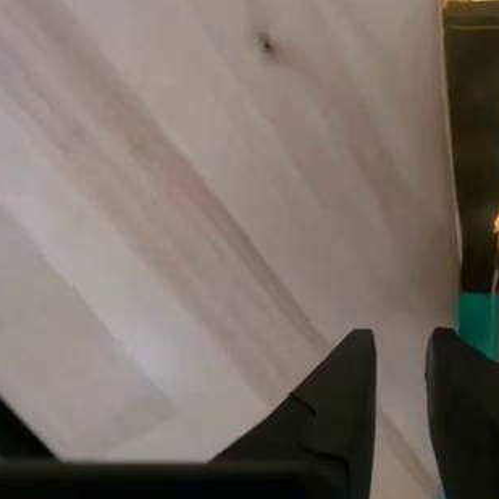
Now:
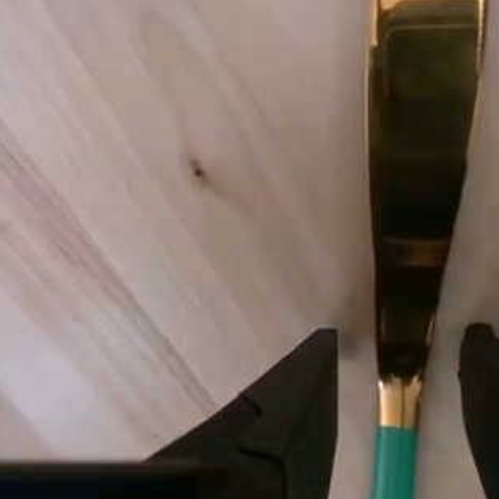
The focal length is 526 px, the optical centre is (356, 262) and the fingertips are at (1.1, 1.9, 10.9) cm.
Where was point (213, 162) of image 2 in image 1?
[283, 35]
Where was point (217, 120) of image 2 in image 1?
out of view
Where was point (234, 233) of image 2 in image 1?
[305, 107]
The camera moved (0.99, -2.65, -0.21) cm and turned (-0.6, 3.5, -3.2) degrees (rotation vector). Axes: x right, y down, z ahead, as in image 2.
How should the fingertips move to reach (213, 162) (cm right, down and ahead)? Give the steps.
In image 1: (283, 35)
Lens distortion: small
Corrected for the turn = (283, 35) rotated by (0.6, -3.5, 3.2) degrees = (263, 22)
Disparity in y = 22 − 162 = -140 px
Pixels from centre = 22 − 262 = -240 px
Depth = (focal length × move down − pixels from centre × move ahead) / disparity = (526 × (-2.65) − (-240) × (-0.21)) / (-140) = (-1393.9 − 50.4) / (-140) = -1444.3 / (-140) = 10.3 cm
Right of the camera = (x − centre x) × depth / focal length = (213 − 356) × 10.3 / 526 = -2.8 cm
Down from the camera = (y − centre y) × depth / focal length = (162 − 262) × 10.3 / 526 = -2.0 cm
Offset = (right, down, depth) − fingertips = (-2.8, -2.0, 10.3) − (1.1, 1.9, 10.9) = (-3.9, -3.9, -0.6) cm
Would closing now pinch that exact spot? no
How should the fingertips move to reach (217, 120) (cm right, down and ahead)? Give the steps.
In image 1: out of view, so can't triangulate
Depth ≈ 9.8 cm
Right of the camera = (x − centre x) × depth / focal length = (217 − 356) × 9.8 / 526 = -2.6 cm
Down from the camera = (y − centre y) × depth / focal length = (120 − 262) × 9.8 / 526 = -2.6 cm
Offset = (right, down, depth) − fingertips = (-2.6, -2.6, 9.8) − (1.1, 1.9, 10.9) = (-3.7, -4.5, -1.1) cm
Would closing now pinch that exact spot? no
